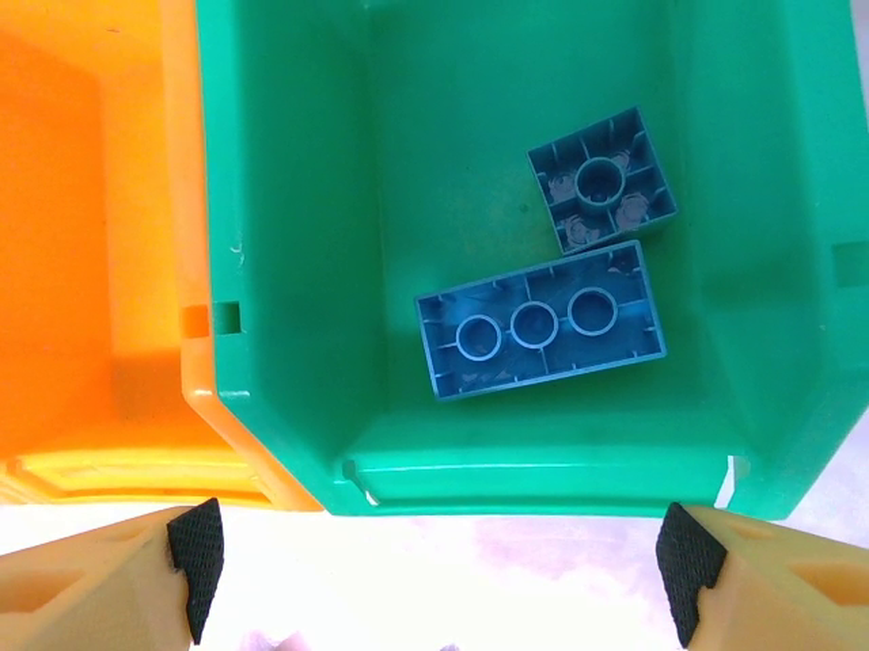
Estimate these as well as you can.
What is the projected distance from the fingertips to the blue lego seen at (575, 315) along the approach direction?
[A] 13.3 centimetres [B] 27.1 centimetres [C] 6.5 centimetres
[C]

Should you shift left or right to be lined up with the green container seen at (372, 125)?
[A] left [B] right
[A]

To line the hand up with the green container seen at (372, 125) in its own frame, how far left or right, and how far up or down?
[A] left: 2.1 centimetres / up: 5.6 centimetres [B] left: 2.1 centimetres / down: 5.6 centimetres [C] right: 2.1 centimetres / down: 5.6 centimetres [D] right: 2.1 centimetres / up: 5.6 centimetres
[A]

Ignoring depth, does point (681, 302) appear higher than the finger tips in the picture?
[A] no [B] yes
[B]

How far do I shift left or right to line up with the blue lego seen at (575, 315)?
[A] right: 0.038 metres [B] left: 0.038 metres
[A]

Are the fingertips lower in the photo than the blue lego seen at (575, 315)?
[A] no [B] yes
[B]

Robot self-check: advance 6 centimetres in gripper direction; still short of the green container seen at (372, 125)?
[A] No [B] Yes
[B]

